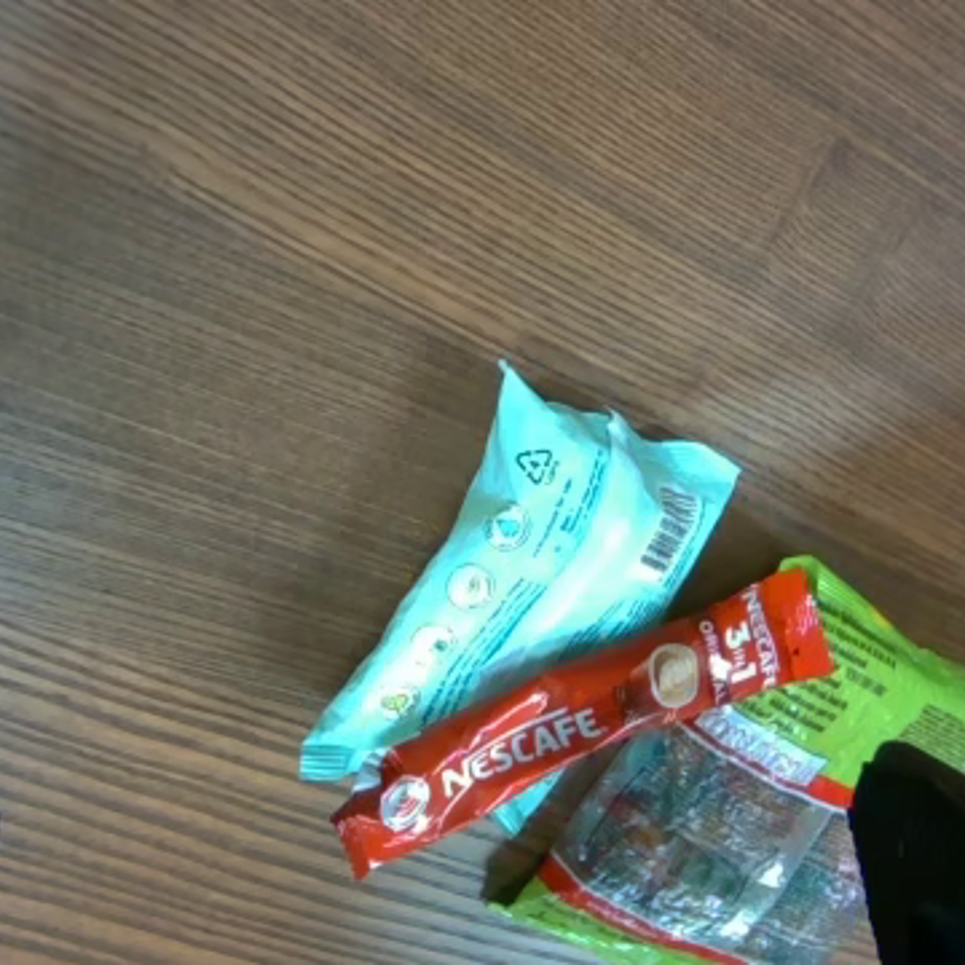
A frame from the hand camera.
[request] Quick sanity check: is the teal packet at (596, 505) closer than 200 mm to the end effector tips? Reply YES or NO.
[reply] YES
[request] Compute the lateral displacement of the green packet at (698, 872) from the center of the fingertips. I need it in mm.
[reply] 91 right
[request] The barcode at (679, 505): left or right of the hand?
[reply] right
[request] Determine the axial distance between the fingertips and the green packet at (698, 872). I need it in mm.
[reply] 132
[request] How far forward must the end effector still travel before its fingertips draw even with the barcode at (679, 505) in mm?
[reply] 144
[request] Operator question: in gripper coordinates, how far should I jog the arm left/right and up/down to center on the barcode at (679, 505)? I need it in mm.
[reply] 71 right, 39 down
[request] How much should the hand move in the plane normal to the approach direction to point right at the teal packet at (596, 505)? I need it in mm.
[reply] 45 right, 32 down
